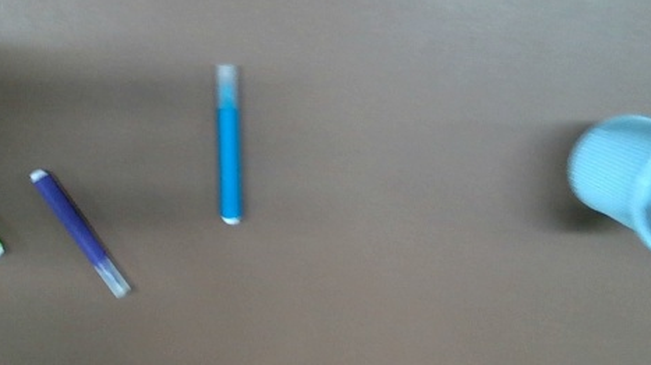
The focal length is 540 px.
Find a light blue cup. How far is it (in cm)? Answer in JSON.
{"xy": [646, 172], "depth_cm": 33.6}
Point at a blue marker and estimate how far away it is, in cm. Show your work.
Pixel: (57, 199)
Edges: (37, 170), (125, 294)
Span in pixels = √((125 − 37)² + (294 − 170)²) = 152 px
Physical span ≈ 13.4 cm
Depth = focal length × physical span ÷ span in pixels = 540 × 13.4 ÷ 152 = 47.6 cm
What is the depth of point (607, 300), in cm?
46.0
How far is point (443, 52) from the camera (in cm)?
41.7
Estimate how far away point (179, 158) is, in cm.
45.9
